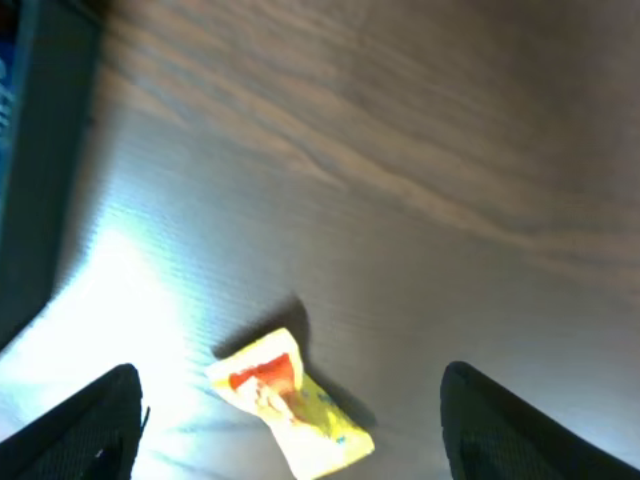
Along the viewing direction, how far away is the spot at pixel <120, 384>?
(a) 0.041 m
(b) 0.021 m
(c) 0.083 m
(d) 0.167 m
(c) 0.083 m
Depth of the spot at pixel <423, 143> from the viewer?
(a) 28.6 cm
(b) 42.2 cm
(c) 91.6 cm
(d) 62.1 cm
(a) 28.6 cm
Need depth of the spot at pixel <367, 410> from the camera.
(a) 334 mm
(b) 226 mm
(a) 334 mm
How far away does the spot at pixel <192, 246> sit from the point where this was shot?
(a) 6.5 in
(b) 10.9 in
(b) 10.9 in
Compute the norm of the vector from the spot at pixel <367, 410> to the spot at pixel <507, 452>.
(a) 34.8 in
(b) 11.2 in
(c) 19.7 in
(b) 11.2 in
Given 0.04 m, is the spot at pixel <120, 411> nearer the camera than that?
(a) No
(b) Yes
(a) No
